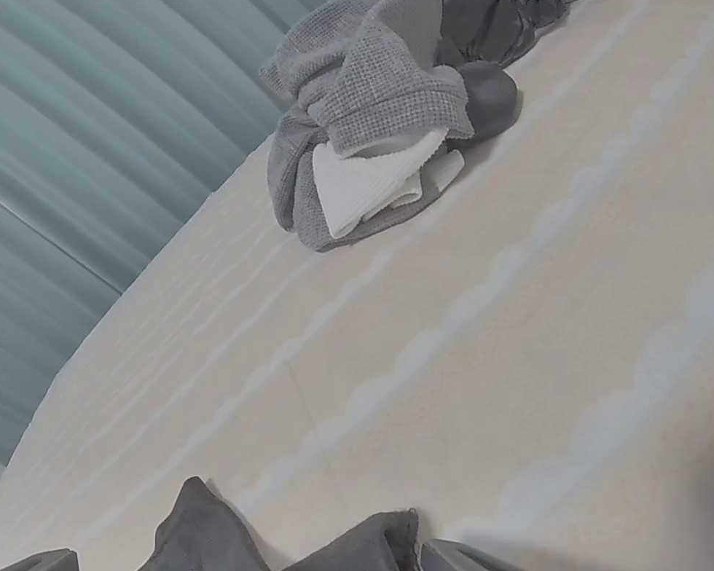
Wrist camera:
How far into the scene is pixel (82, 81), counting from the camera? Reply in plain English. The camera is 107.8 cm from pixel (82, 81).
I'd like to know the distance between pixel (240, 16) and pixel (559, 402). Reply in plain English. About 156.0 cm apart.
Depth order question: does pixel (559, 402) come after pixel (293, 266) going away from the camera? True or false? false
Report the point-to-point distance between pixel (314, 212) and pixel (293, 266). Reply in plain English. Close to 5.0 cm.
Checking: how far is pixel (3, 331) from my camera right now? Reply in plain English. 125.7 cm from the camera.
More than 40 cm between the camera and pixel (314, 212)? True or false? false
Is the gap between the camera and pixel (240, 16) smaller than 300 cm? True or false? true
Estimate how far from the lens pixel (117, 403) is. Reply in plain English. Its depth is about 39.7 cm.
